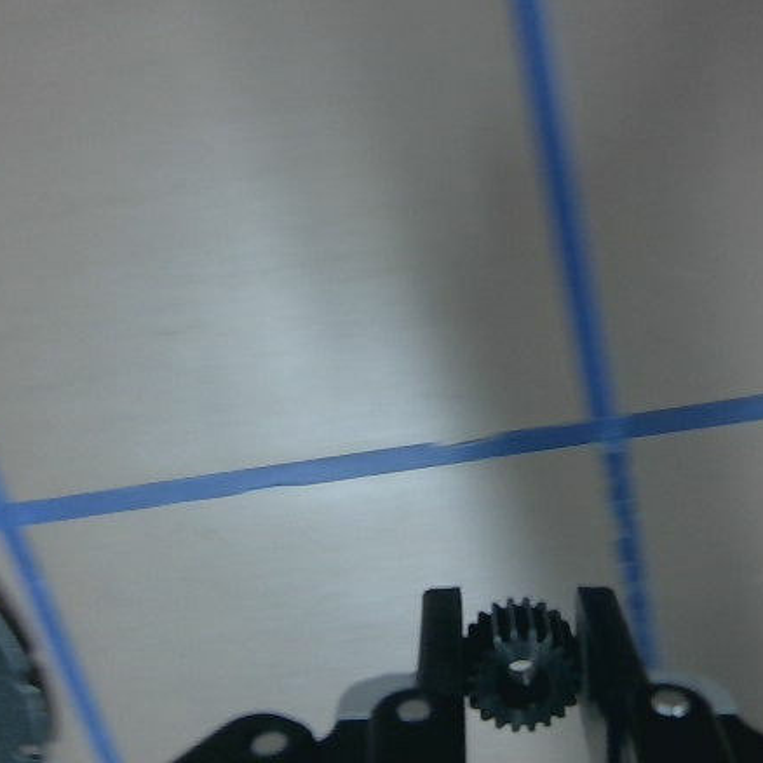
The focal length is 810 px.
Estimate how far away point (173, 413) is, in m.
0.305
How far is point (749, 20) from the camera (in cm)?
25.6
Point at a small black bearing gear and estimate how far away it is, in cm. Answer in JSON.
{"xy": [523, 657], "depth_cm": 14.6}
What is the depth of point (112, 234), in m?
0.283
